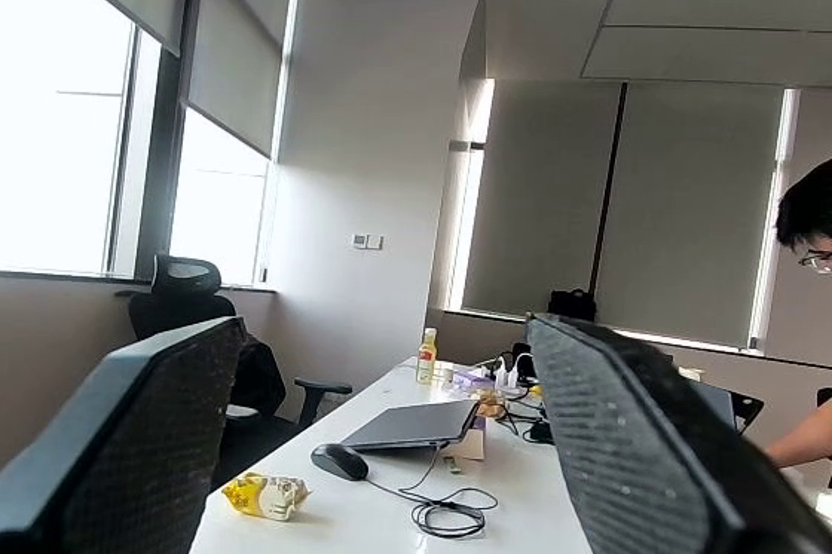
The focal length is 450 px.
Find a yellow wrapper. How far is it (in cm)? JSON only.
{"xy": [259, 495], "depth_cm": 55.6}
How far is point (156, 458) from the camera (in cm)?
6.7
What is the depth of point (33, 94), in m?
1.322
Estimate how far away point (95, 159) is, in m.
1.553
